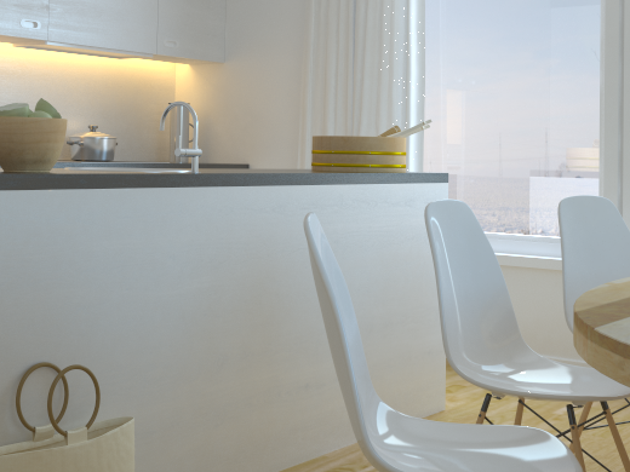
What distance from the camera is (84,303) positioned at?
2753 millimetres

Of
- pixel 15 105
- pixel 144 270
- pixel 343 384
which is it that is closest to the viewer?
pixel 343 384

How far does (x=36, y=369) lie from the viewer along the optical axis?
8.65ft

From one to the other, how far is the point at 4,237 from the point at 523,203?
341 cm

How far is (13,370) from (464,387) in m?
2.72

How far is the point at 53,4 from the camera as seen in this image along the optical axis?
5.16 m

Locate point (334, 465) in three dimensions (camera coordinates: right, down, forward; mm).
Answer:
(60, 742, 3621)

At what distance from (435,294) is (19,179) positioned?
2.19 m

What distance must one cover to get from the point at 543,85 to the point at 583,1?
44cm

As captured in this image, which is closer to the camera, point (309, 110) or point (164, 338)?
point (164, 338)

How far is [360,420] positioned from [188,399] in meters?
1.35

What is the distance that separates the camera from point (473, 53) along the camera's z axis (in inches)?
217

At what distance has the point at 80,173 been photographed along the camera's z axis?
8.88ft

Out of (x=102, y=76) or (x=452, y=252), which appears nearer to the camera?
(x=452, y=252)

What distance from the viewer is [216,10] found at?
20.4ft

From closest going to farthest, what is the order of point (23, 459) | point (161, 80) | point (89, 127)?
point (23, 459)
point (89, 127)
point (161, 80)

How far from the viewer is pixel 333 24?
19.0ft

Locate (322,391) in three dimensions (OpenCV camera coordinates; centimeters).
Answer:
(2, 52, 371)

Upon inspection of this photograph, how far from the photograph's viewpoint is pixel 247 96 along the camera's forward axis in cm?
623

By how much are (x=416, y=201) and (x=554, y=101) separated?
57.5 inches

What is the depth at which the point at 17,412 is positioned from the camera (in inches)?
101

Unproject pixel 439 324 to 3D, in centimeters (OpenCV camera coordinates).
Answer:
(49, 35, 439)

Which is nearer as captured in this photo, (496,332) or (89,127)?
(496,332)
